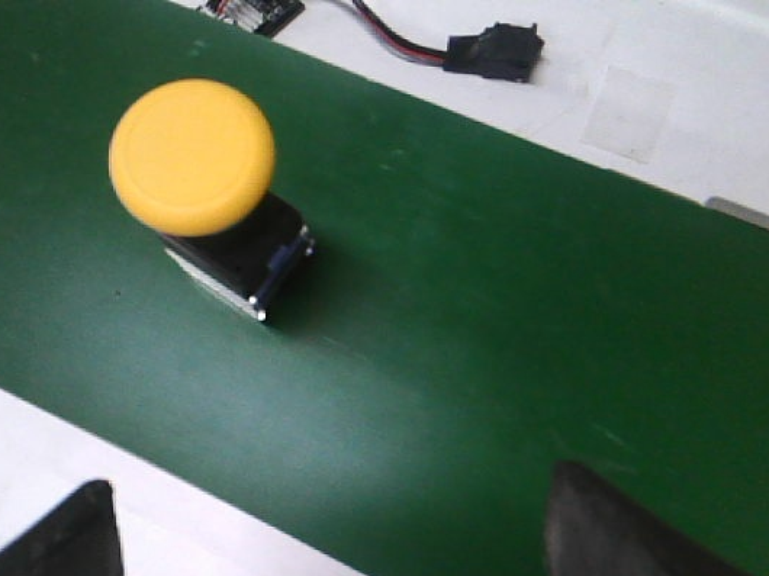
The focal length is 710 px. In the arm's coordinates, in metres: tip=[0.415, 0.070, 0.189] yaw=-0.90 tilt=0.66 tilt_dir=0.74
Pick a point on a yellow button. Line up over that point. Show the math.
Yellow button: at (192, 148)
Spot straight below the gripper: (360, 539)
Error right in the image ≈ -0.031 m
Error up in the image ≈ 0.080 m
Image right, in the arm's axes = (cos(yaw), sin(yaw)) = (cos(-0.90), sin(-0.90)) = (0.622, -0.783)
Image up, in the arm's axes = (-sin(yaw), cos(yaw)) = (0.783, 0.622)
Move = error right × image right + error up × image up = -0.031 × (0.622, -0.783) + 0.080 × (0.783, 0.622) = (0.043, 0.074) m
Goal = tip + move = (0.415, 0.070) + (0.043, 0.074) = (0.458, 0.144) m
Distance to move = √(0.043² + 0.074²) = 0.086 m
Lined up before moving (within 0.02 m)? 0.086 ≥ 0.02, so no
